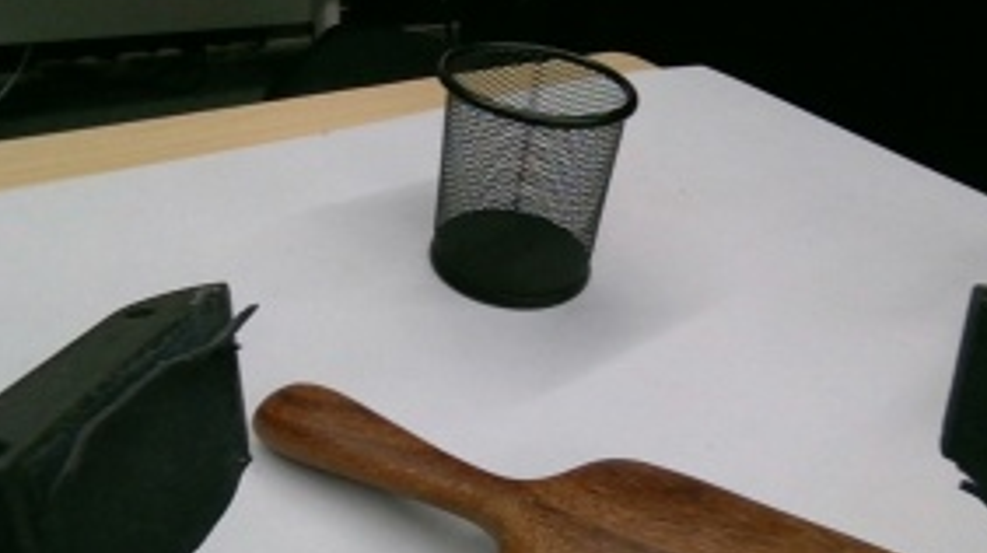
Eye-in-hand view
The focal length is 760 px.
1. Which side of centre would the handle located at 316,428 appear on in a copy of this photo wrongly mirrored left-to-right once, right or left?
right
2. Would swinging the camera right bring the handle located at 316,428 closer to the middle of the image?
no
